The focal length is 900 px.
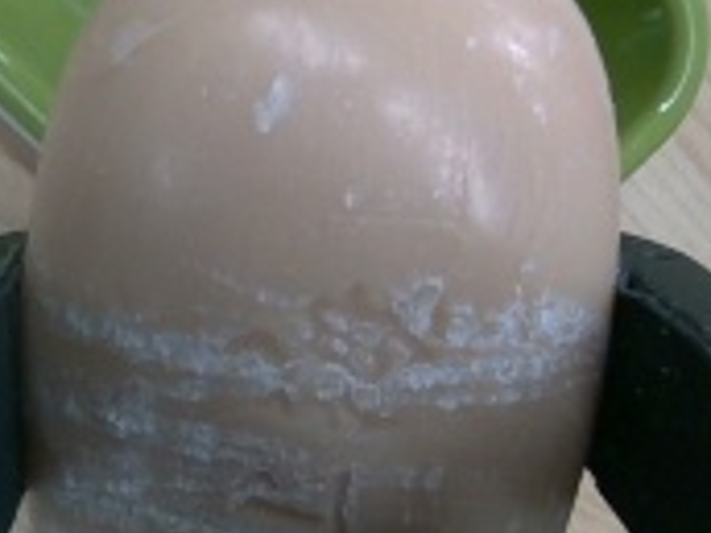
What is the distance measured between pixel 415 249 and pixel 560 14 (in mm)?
24

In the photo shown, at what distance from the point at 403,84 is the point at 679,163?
0.455 ft

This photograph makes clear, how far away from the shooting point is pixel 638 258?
0.10 meters

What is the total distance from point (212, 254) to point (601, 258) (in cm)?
3.3

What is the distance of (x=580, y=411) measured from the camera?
81mm

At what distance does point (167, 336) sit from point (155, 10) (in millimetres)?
25

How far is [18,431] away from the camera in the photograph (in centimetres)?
8.2

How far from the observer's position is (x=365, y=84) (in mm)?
66

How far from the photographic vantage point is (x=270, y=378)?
6.9 centimetres

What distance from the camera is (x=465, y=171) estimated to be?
6.8 centimetres

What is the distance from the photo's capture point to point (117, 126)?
0.07 meters

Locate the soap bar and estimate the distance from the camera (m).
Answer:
[328,311], 0.068 m

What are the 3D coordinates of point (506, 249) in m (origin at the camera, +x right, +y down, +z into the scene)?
(0.011, -0.001, 0.071)

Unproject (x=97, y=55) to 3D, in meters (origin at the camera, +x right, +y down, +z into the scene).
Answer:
(-0.021, -0.017, 0.069)

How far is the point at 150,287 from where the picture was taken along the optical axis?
0.222 feet
